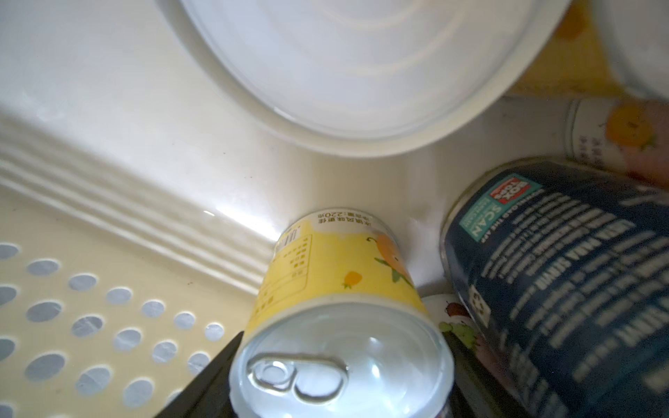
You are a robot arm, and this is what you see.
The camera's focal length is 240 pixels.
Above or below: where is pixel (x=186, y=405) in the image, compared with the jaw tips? Pixel (x=186, y=405) appears below the jaw tips in the image.
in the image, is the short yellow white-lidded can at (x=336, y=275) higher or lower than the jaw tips In the image, the short yellow white-lidded can at (x=336, y=275) appears higher than the jaw tips.
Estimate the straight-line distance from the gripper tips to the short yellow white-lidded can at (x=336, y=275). About 37 mm from the short yellow white-lidded can at (x=336, y=275).
